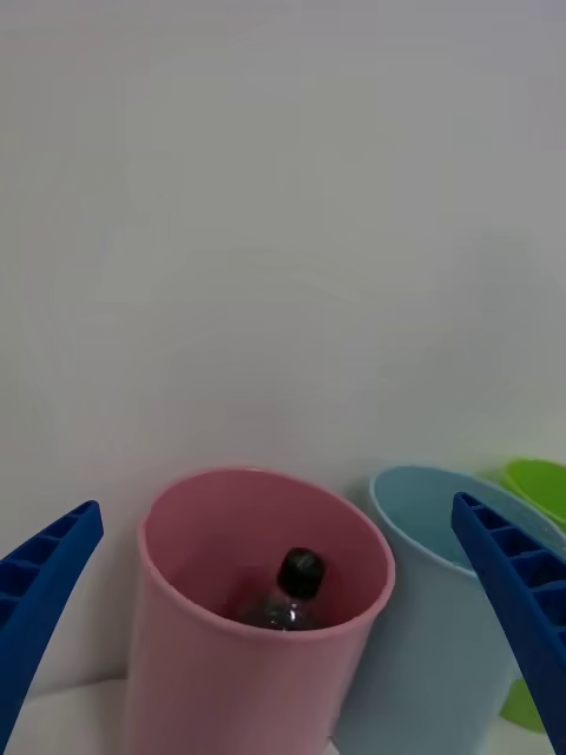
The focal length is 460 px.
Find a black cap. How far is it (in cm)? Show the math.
Location: (300, 572)
Edge pixels: (292, 596), (310, 551)
Span in the image = sqrt((310 - 292)^2 + (596 - 551)^2) = 48 px
Real span: about 3.4 cm
Depth = focal length * real span / span in the image = 460 * 3.4 / 48 = 32.6 cm
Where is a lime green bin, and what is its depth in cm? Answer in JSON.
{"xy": [545, 486], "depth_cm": 51.3}
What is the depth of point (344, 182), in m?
0.350
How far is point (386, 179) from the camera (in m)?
0.363
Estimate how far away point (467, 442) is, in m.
0.492
